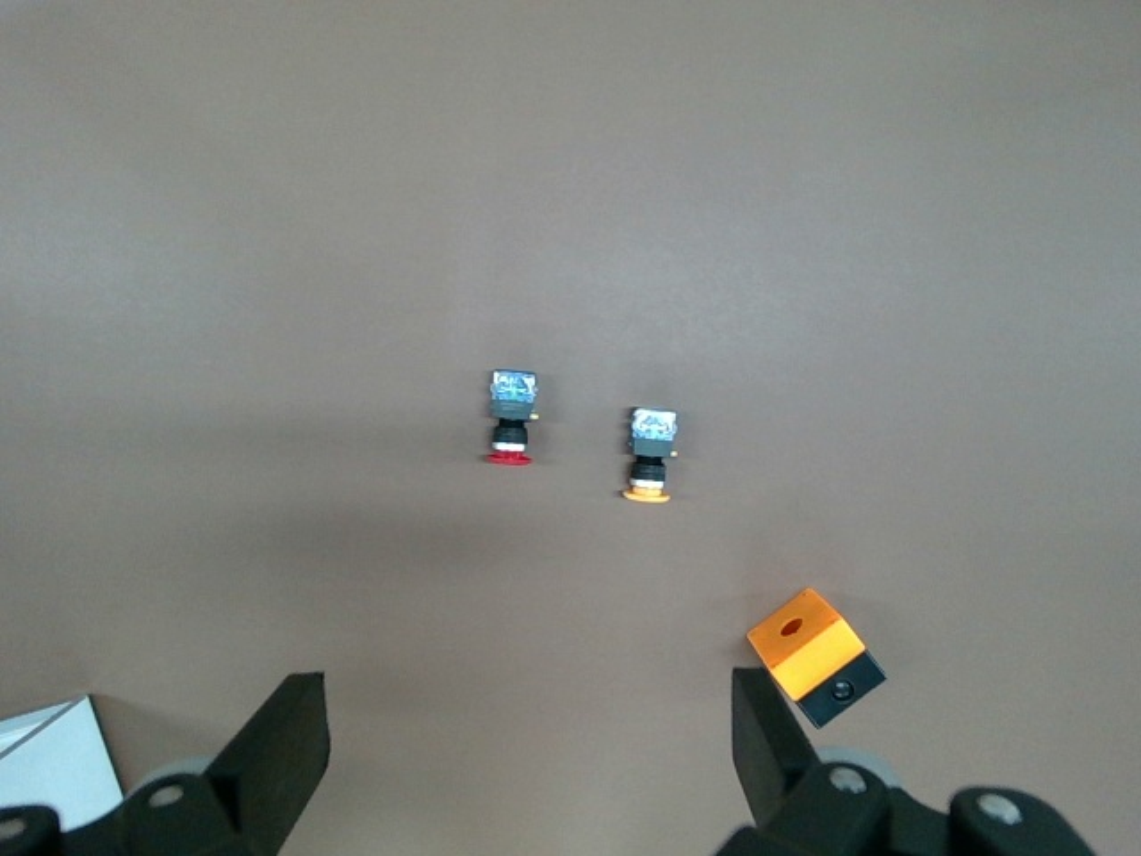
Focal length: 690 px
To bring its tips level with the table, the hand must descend 0.431 m.
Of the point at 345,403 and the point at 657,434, the point at 345,403 is lower.
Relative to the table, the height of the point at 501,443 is 0.027 m.
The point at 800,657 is 0.072 m above the table.
